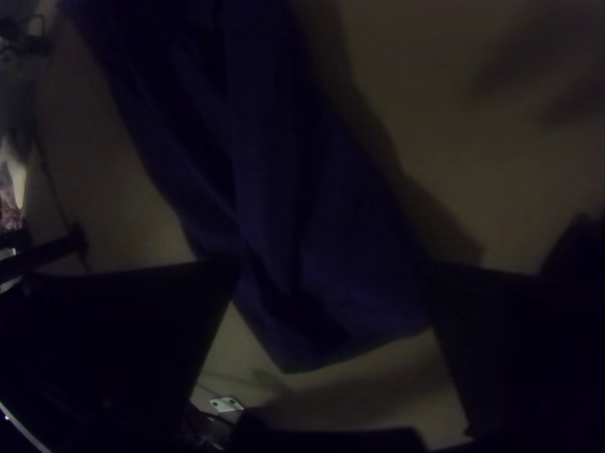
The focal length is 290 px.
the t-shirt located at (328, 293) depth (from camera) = 20 centimetres
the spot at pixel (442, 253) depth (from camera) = 19 centimetres
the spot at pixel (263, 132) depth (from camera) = 18 centimetres
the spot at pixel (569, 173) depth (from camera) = 15 centimetres
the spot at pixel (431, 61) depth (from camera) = 16 centimetres
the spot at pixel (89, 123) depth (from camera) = 27 centimetres
